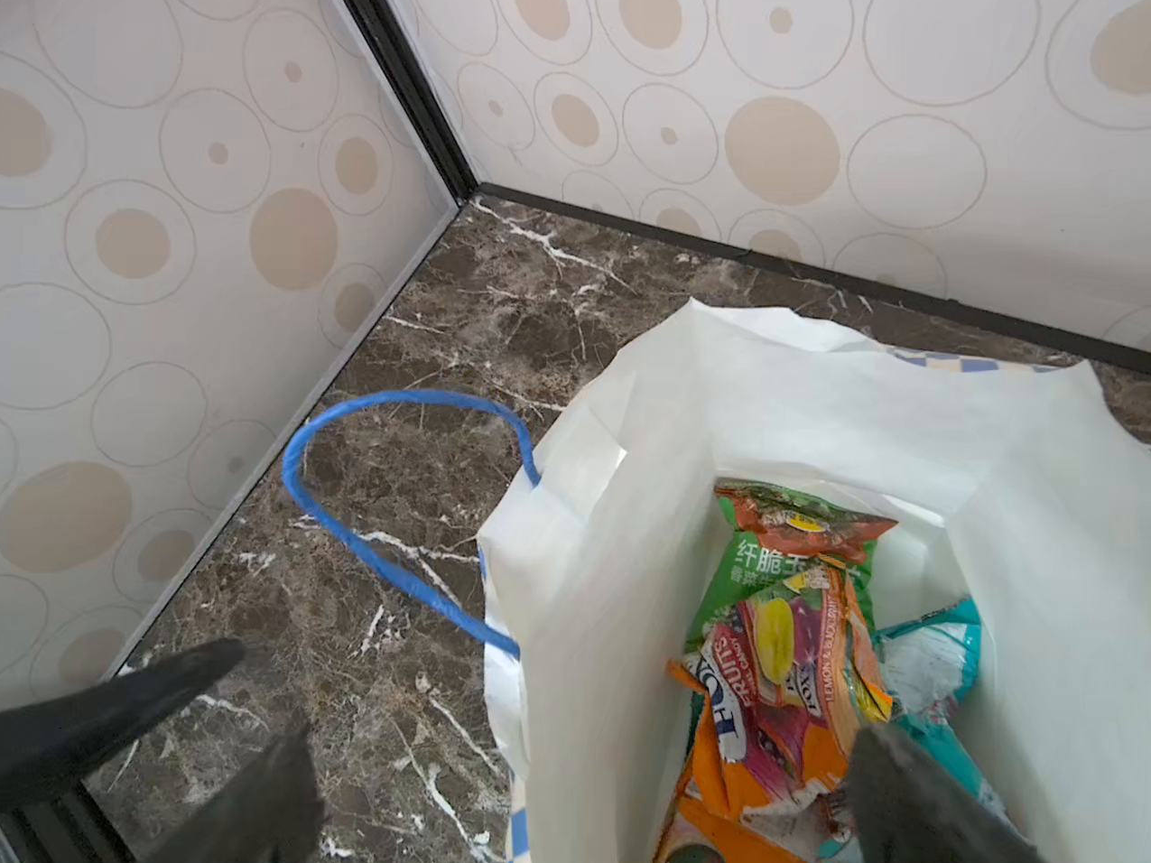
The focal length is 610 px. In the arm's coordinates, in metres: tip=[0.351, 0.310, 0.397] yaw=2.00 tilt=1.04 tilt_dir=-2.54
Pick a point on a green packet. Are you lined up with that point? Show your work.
Green packet: at (790, 527)
Spot straight below the gripper: (729, 806)
Offset right in the picture ~ 0.057 m
Offset up in the picture ~ 0.156 m
Picture right, in the arm's axes = (cos(yaw), sin(yaw)) = (cos(2.00), sin(2.00)) = (-0.416, 0.909)
Picture up, in the arm's axes = (-sin(yaw), cos(yaw)) = (-0.909, -0.416)
Move = offset right * picture right + offset up * picture up = 0.057 * (-0.416, 0.909) + 0.156 * (-0.909, -0.416) = (-0.166, -0.013) m
Target = tip + move = (0.351, 0.310) + (-0.166, -0.013) = (0.185, 0.297) m
Distance to move = sqrt((-0.166)**2 + (-0.013)**2) = 0.167 m
Lined up (within 0.02 m)? 0.167 >= 0.02, so no
